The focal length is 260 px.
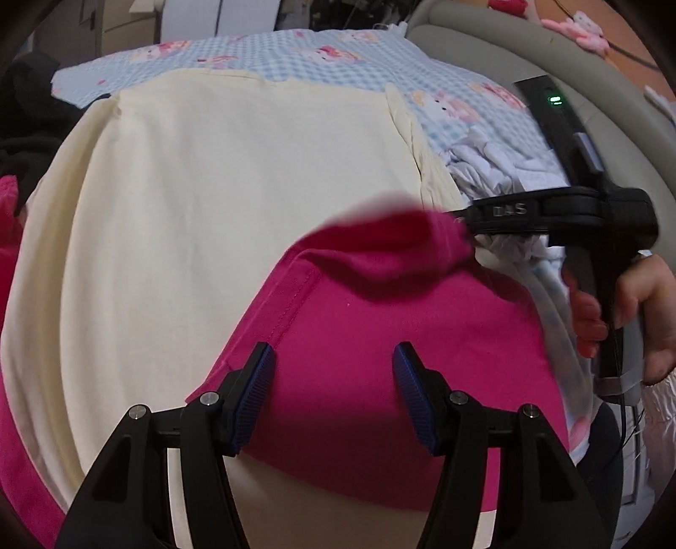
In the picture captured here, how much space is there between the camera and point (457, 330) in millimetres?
146

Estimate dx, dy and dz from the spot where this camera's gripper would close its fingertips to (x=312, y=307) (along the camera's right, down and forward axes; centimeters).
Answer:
(-1.0, -2.0, 0.5)

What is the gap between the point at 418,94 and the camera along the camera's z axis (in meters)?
0.436

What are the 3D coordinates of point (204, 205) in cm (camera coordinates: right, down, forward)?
(-8.7, -5.0, 15.8)

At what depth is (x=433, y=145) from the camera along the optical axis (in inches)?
13.58

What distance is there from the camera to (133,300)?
0.362 ft

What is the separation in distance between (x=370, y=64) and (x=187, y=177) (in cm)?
61.6

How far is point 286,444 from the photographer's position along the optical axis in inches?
3.78

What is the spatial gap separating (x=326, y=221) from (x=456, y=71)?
0.837 meters

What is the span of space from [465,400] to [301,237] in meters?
0.129

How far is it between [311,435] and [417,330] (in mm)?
81

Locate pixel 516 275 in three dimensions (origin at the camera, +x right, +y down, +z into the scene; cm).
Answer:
(16.8, -0.4, 19.6)

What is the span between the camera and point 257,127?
0.239 m

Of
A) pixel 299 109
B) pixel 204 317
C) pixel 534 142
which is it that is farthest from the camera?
pixel 534 142

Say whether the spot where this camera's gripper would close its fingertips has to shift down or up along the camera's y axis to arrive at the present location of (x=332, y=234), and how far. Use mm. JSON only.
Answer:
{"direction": "up", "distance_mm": 61}

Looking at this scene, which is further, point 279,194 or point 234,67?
point 234,67

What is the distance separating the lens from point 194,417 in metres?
0.061

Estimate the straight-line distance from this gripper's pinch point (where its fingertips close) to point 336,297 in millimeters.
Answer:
27

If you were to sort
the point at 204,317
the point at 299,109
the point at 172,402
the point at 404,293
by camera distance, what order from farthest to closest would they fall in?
the point at 299,109 → the point at 404,293 → the point at 204,317 → the point at 172,402

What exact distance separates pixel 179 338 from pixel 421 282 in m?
0.145

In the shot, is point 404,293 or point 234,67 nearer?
point 404,293

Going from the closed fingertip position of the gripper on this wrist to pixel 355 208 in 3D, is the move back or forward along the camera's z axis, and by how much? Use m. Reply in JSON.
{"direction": "forward", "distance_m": 0.057}

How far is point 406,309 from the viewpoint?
0.481 feet

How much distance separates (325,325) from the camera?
0.431ft

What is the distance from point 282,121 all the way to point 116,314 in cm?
26.2

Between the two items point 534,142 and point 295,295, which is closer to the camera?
point 295,295

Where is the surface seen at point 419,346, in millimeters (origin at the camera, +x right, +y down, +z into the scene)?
(48, 37, 135)
